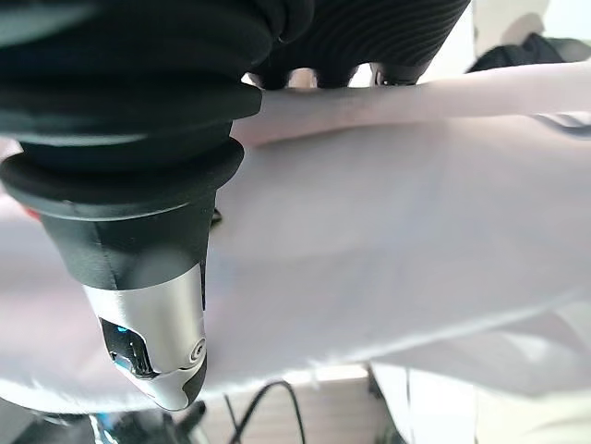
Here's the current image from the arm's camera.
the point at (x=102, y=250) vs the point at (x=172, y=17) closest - The point at (x=172, y=17)
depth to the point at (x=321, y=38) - 3 inches
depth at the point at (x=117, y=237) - 2 inches
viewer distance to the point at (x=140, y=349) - 3 inches
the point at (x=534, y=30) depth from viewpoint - 18 inches
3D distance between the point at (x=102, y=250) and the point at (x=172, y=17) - 2 inches
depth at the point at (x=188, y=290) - 3 inches
